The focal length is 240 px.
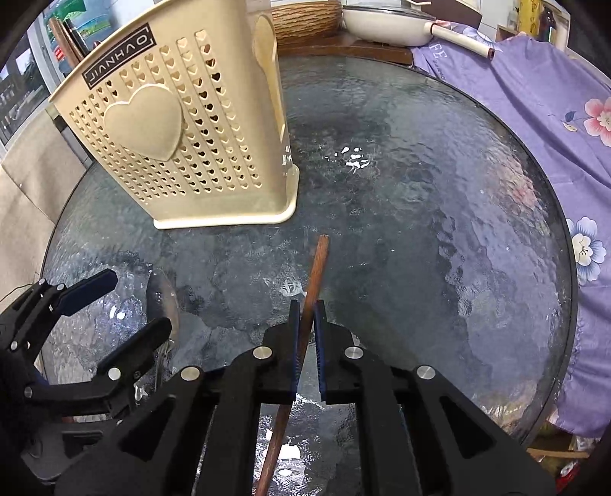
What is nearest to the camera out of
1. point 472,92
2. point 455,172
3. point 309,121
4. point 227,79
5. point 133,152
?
point 227,79

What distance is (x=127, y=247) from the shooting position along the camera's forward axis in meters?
0.181

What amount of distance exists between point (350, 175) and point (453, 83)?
21.05 inches

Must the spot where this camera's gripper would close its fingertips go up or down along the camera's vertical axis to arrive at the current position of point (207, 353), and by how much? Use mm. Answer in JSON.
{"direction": "down", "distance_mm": 31}

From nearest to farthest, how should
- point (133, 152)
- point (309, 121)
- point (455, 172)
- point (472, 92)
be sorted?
1. point (133, 152)
2. point (455, 172)
3. point (309, 121)
4. point (472, 92)

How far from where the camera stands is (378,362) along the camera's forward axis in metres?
0.073

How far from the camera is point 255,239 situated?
166mm

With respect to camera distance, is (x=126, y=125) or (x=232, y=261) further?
(x=232, y=261)

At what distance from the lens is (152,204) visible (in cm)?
15.7

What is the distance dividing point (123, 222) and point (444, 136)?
1.211 feet

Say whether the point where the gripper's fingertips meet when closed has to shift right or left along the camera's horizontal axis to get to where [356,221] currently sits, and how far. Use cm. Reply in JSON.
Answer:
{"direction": "right", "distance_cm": 3.5}

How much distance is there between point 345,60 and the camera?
379 millimetres

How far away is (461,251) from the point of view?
14.1 centimetres

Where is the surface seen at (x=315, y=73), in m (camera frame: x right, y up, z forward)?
(0.018, 0.307, 0.336)

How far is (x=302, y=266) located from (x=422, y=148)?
0.169 meters

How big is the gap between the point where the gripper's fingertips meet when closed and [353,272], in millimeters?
38

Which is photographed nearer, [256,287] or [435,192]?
[256,287]

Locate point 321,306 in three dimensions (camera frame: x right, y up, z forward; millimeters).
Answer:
(8, -30, 113)

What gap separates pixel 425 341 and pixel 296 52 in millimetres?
700

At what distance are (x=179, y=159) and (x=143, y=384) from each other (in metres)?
0.155

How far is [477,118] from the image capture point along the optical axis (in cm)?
23.0

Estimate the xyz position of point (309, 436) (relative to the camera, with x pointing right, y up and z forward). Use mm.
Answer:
(2, -104, 98)

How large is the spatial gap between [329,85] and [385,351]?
0.355 metres

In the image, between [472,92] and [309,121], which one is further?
[472,92]

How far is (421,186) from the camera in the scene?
173 mm

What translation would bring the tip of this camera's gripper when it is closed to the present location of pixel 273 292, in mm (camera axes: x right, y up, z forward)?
(-21, 7, 15)

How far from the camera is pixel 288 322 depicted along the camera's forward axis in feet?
0.322
